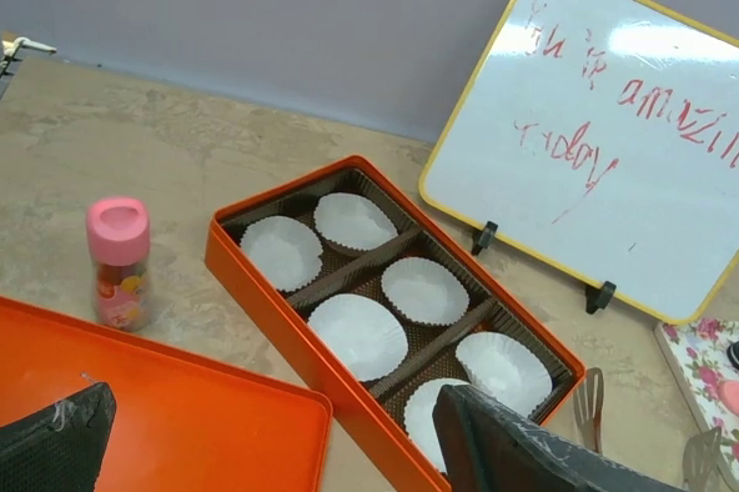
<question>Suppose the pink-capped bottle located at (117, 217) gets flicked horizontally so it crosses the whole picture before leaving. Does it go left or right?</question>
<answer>Right</answer>
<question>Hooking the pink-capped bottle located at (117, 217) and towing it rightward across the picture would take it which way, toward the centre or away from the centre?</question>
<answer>Toward the centre</answer>
